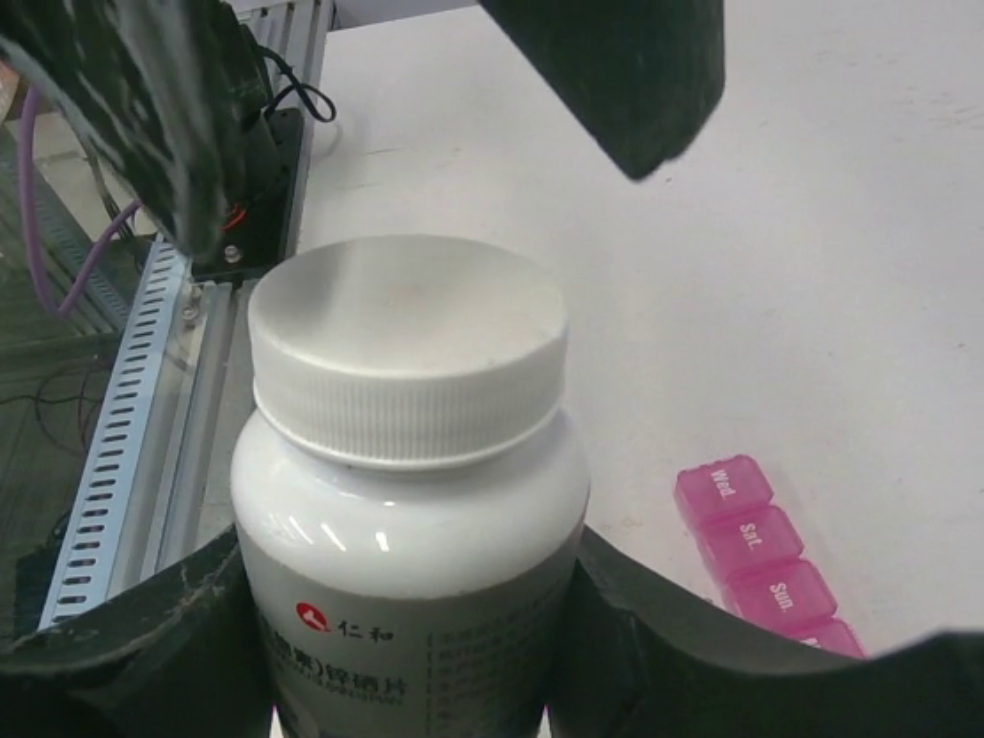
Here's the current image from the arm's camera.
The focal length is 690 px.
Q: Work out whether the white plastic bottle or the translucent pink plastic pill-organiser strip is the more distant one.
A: The translucent pink plastic pill-organiser strip sits farther back.
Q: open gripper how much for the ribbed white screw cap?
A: I'd put it at 3.5 cm.
